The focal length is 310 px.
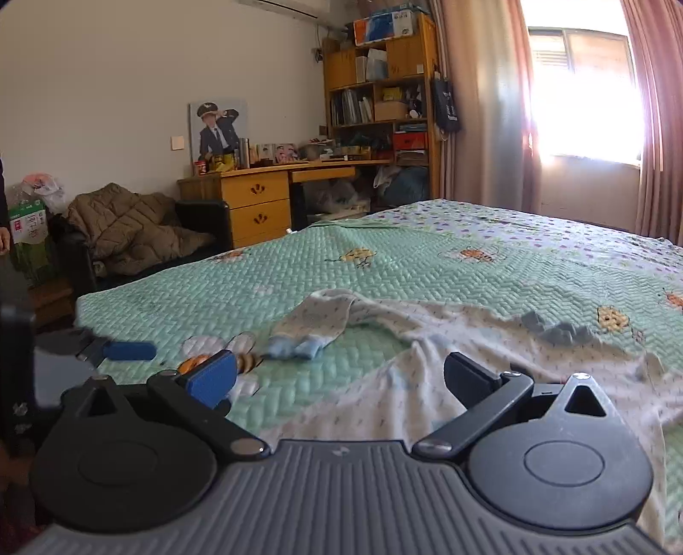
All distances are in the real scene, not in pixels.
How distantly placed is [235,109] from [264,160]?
41.7 cm

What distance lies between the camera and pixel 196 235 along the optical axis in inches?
49.20

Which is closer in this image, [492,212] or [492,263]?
[492,263]

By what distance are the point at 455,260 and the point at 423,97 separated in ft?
6.05

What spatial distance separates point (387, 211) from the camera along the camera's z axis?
1.34 m

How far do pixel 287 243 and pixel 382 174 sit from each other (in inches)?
66.22

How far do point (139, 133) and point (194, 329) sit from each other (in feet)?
5.18

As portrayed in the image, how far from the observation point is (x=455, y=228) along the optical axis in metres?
1.08

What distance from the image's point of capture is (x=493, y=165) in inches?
80.13

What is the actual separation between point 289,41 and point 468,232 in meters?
2.14

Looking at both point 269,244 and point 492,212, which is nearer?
point 269,244

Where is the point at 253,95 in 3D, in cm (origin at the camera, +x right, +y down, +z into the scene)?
(-61.3, -127.0, 190.2)

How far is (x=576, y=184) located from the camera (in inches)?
70.40

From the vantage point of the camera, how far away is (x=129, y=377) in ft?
1.06

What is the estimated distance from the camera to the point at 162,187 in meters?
1.58

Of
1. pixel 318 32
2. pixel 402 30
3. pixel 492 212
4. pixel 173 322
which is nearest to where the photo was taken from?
pixel 173 322

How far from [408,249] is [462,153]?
5.731 feet

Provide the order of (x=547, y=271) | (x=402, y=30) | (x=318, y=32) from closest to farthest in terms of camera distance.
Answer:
(x=547, y=271)
(x=402, y=30)
(x=318, y=32)

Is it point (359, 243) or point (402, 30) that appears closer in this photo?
point (359, 243)

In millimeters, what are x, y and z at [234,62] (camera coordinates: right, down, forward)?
(-724, -1456, 1715)

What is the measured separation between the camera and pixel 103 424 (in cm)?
5.2

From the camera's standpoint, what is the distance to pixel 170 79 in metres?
1.43

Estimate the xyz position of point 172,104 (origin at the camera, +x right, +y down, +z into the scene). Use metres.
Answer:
(-1.004, -1.025, 1.490)
